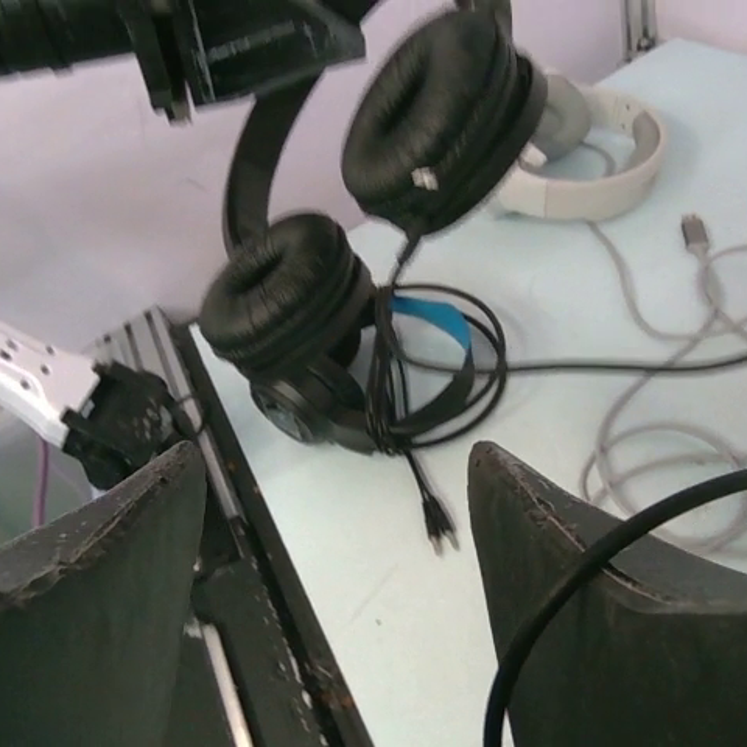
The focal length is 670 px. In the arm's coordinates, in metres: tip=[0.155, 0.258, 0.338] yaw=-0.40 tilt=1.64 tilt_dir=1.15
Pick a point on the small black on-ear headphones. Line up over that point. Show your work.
Small black on-ear headphones: pixel (448, 115)
Spot straight below the gripper: below the picture
Offset right in the picture: about 0.042 m
Offset up in the picture: about 0.087 m
Picture right, in the arm's axes = (cos(yaw), sin(yaw)) = (cos(-0.40), sin(-0.40)) = (0.921, -0.389)
Picture up, in the arm's axes = (-sin(yaw), cos(yaw)) = (0.389, 0.921)
Move = offset right * picture right + offset up * picture up = 0.042 * (0.921, -0.389) + 0.087 * (0.389, 0.921) = (0.073, 0.064) m
Target = tip + move = (0.155, 0.258) + (0.073, 0.064) = (0.228, 0.322) m
Distance to move = sqrt(0.073^2 + 0.064^2) = 0.097 m
Lined up already (within 0.02 m)? 0.097 >= 0.02, so no
